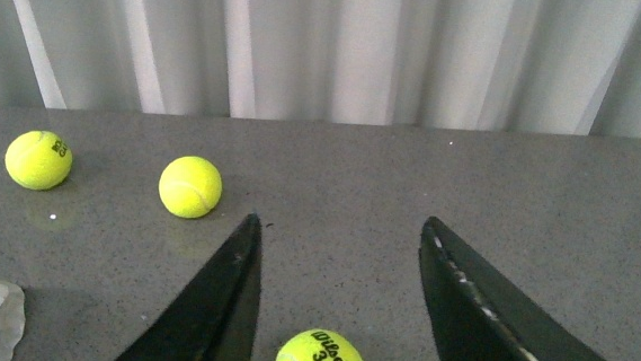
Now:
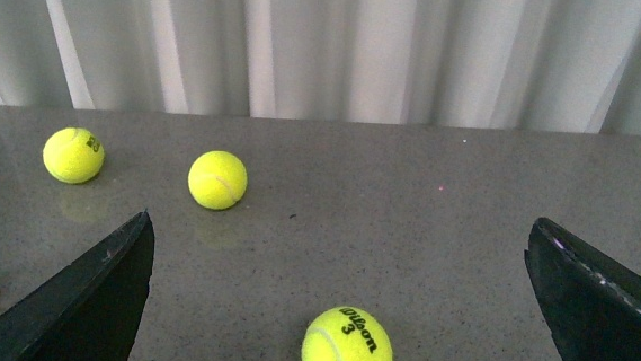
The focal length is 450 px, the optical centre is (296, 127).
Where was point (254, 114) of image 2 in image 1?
[233, 114]
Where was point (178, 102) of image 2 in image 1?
[154, 101]
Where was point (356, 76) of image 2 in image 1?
[339, 75]
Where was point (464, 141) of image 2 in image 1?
[451, 143]
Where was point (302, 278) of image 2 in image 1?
[277, 293]
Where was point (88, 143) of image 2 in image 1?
[54, 148]
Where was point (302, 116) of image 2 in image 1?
[283, 117]
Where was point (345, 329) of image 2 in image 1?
[316, 357]
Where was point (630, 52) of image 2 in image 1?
[621, 52]
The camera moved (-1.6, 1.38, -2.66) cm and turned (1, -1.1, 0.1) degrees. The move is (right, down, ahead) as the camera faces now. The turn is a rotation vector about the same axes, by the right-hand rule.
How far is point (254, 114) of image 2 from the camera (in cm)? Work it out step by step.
Same point in image 1: (233, 114)
Lens distortion: small
Corrected for the turn = (233, 114) rotated by (-1, 1.1, -0.1) degrees = (242, 122)
Shift in x = 242 - 254 = -12 px
Pixels from centre = 242 - 296 = -54 px
Depth = (focal length × move right - pixels from centre × move ahead) / shift = (450 × (-1.6) - (-54) × (-2.66)) / (-12) = (-720 - 143.64) / (-12) = -863.64 / (-12) = 72.0 cm
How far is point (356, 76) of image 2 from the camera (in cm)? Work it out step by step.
Same point in image 1: (339, 75)
Lens distortion: small
Corrected for the turn = (339, 75) rotated by (-1, 1.1, -0.1) degrees = (348, 83)
Shift in x = 348 - 356 = -8 px, too small to triangulate
Depth by eye ≈ 69.5 cm
